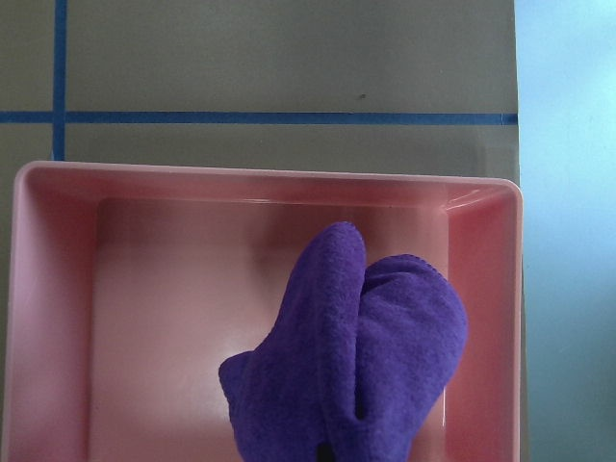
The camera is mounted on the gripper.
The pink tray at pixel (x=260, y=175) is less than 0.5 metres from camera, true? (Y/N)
Y

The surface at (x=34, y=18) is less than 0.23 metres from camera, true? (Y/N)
N

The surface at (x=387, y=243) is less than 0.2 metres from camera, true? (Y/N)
N

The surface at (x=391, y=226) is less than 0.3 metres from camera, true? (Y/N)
N

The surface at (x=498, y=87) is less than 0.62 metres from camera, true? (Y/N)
Y

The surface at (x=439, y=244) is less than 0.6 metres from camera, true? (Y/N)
Y

